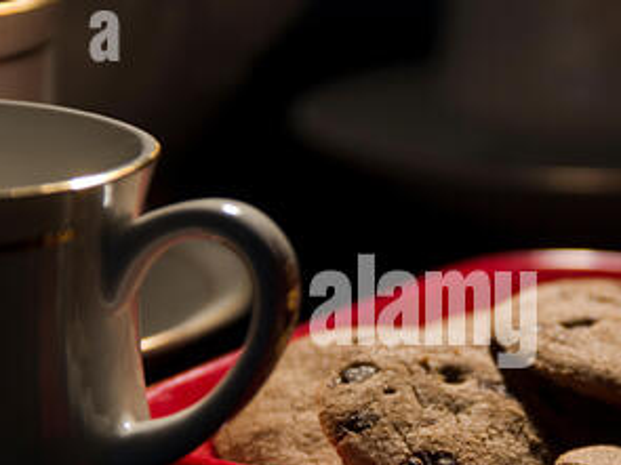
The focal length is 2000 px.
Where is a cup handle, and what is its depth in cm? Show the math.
Pixel: (259, 335)
Endpoints: (167, 463), (230, 200)
Apparent size = sqrt((230 - 167)^2 + (463 - 200)^2) = 270 px
Physical size ≈ 4.3 cm
Distance = focal length * physical size / apparent size = 2000 * 4.3 / 270 = 31.9 cm
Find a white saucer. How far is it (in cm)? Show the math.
Pixel: (192, 295)
Endpoints: (142, 339), (236, 257)
Apparent size = sqrt((236 - 142)^2 + (339 - 257)^2) = 125 px
Physical size ≈ 2.7 cm
Distance = focal length * physical size / apparent size = 2000 * 2.7 / 125 = 43.2 cm
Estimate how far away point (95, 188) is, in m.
0.308
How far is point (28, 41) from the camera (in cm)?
39.1
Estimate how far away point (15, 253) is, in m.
0.303
